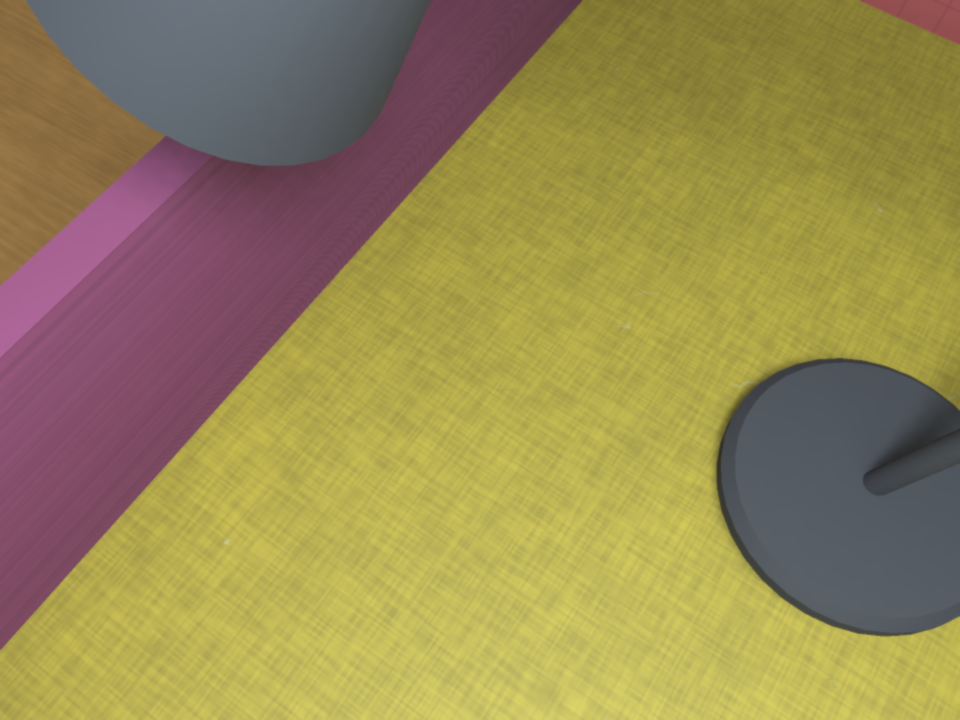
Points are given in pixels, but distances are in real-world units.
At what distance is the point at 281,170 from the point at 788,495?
10.08 inches

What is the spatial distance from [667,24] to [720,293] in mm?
193

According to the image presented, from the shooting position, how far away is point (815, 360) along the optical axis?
0.429 meters

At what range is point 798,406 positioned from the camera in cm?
41.3

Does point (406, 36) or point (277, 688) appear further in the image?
point (277, 688)

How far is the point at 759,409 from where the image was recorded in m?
0.411

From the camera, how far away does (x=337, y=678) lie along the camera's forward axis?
0.370m

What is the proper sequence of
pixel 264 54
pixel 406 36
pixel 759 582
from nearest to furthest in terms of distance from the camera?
pixel 264 54
pixel 406 36
pixel 759 582

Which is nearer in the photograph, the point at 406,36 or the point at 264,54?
the point at 264,54

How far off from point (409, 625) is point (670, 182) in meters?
0.273

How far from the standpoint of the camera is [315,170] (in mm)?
389

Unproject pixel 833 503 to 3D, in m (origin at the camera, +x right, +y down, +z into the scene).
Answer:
(0.154, 0.062, 0.391)

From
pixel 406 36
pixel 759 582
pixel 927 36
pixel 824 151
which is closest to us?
pixel 406 36

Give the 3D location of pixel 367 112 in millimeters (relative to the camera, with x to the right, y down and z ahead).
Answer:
(-27, -60, 220)

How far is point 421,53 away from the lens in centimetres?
41.6

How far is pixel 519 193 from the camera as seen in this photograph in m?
0.488

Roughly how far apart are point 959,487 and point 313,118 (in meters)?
0.333

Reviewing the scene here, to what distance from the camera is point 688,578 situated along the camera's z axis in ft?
1.289

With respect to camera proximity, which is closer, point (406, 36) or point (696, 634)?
point (406, 36)

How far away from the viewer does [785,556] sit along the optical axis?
1.247 ft

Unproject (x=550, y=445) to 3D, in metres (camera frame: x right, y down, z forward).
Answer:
(0.033, 0.040, 0.420)

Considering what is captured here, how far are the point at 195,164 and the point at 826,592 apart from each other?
0.986ft

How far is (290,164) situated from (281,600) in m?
0.230
